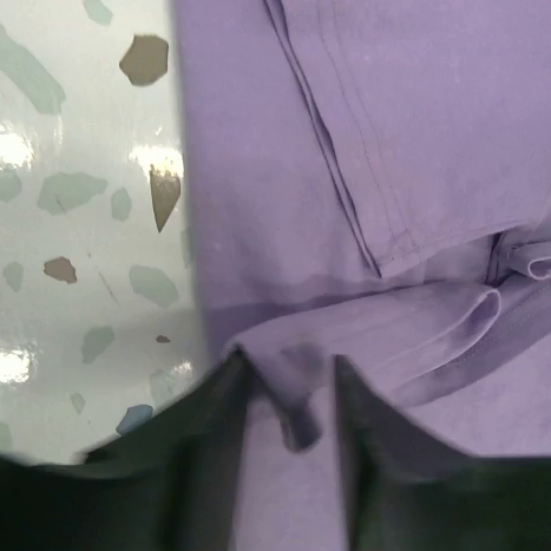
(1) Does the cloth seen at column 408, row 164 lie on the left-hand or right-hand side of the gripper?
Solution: right
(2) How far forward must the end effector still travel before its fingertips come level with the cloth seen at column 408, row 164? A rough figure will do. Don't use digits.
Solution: nine centimetres
